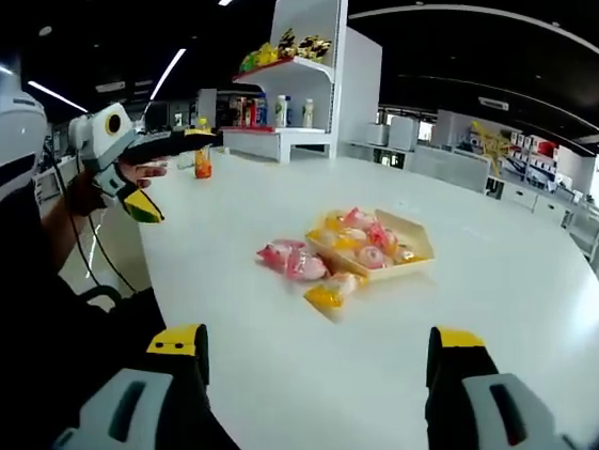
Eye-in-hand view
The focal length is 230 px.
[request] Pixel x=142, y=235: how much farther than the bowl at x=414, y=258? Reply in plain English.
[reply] The depth of pixel x=142, y=235 exceeds that of the bowl at x=414, y=258 by 8.2 centimeters.
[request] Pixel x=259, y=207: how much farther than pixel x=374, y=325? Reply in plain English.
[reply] The depth of pixel x=259, y=207 exceeds that of pixel x=374, y=325 by 29.8 centimeters.
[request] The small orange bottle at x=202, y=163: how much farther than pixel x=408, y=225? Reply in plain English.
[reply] The depth of the small orange bottle at x=202, y=163 exceeds that of pixel x=408, y=225 by 34.0 centimeters.
